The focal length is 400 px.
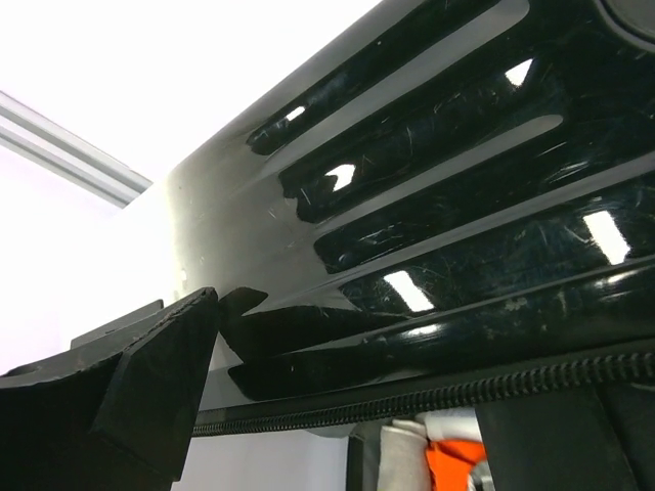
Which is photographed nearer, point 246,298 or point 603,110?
point 603,110

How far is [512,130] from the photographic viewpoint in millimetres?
99

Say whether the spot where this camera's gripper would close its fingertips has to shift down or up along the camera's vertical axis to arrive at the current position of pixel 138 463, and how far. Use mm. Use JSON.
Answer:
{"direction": "down", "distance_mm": 31}

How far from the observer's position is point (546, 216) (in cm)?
9.0

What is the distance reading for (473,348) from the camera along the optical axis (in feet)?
0.305

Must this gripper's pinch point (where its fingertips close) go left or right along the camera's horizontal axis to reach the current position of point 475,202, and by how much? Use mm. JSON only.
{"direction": "right", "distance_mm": 35}

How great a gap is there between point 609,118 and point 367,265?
67 mm

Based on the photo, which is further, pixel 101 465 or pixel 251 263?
pixel 251 263

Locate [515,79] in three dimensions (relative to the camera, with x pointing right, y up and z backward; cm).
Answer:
(4.7, 4.3, -10.1)

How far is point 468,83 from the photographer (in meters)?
0.109

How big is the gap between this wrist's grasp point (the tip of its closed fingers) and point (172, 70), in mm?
283

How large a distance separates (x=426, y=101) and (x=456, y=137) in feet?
0.052

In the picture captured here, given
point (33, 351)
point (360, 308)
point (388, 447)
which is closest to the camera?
point (360, 308)

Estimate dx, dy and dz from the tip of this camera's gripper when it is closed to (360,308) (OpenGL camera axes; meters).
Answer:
(0.007, 0.002, 0.037)

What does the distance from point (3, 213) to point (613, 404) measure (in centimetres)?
44.1

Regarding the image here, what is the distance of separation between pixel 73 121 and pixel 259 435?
0.381 meters

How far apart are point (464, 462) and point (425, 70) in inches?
17.81

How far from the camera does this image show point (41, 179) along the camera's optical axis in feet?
1.237

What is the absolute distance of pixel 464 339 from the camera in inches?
3.72

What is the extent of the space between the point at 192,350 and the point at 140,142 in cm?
33.6

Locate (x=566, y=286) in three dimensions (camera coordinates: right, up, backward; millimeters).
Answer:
(50, -9, -85)

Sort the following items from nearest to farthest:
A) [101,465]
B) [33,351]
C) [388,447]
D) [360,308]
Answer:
1. [101,465]
2. [360,308]
3. [33,351]
4. [388,447]

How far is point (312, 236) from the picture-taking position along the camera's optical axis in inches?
5.04

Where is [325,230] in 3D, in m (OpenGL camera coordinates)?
(-0.002, 0.005, -0.125)

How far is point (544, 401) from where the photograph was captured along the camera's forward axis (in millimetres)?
83

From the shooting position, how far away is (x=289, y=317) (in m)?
0.127

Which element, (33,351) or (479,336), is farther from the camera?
(33,351)
